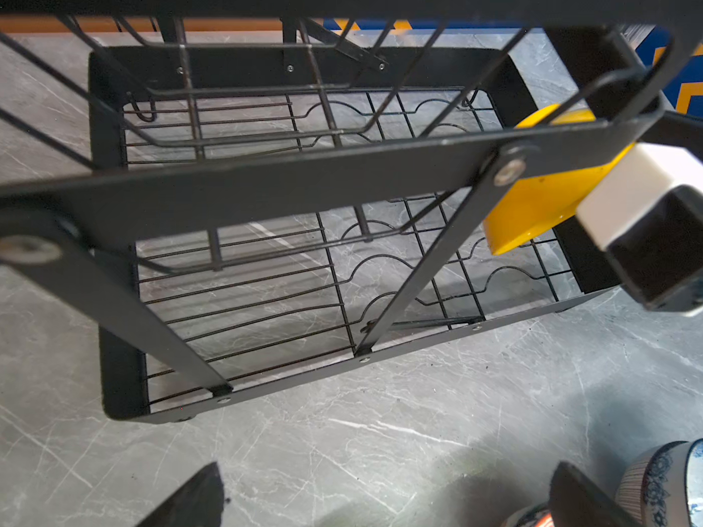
### The rack seen at column 302, row 163 — how much sideways and how much up or down to line up in cm?
1.6 centimetres left and 7.9 centimetres up.

### How much further along its pointing direction must the tool tip go to reach the level of the rack seen at column 302, row 163 in cm?
Looks like 0.6 centimetres.

